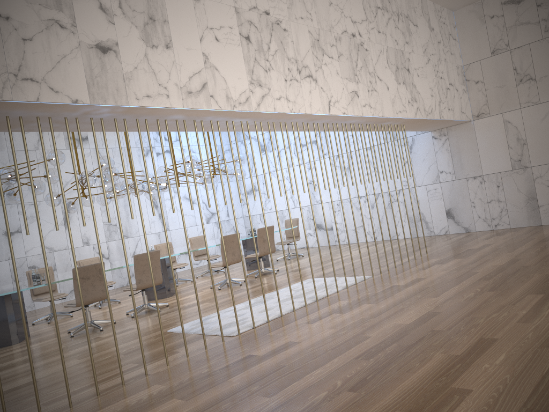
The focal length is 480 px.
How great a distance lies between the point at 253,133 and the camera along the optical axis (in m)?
15.4

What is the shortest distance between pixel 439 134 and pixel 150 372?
29.7 ft

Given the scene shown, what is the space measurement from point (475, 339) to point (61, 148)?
36.2ft

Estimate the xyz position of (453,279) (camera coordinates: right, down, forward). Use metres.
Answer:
(2.36, 0.96, 6.27)

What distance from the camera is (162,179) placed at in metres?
9.18

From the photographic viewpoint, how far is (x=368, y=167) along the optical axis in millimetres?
12661

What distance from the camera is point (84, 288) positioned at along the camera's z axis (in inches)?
277

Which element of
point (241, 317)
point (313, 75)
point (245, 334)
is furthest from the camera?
point (313, 75)

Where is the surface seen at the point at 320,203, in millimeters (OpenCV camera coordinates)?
(1338, -86, 13873)

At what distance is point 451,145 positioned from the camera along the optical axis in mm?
11097

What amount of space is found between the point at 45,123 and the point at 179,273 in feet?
31.1

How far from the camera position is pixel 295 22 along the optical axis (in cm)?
641

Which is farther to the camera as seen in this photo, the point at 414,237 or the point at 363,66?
the point at 414,237

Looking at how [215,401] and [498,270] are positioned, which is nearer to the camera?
[215,401]

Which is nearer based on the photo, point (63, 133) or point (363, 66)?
point (363, 66)

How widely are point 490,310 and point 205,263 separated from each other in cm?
1103

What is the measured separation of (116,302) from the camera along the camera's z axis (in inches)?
388

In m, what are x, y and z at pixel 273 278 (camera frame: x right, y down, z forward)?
(-0.03, 1.41, 9.32)

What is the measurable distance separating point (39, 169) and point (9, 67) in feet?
28.4

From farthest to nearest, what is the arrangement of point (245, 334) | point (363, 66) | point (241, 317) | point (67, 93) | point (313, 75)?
point (363, 66) > point (313, 75) > point (241, 317) > point (245, 334) > point (67, 93)

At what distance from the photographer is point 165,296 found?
362 inches

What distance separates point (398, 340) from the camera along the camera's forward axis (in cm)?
415

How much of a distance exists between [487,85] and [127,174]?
30.7 ft
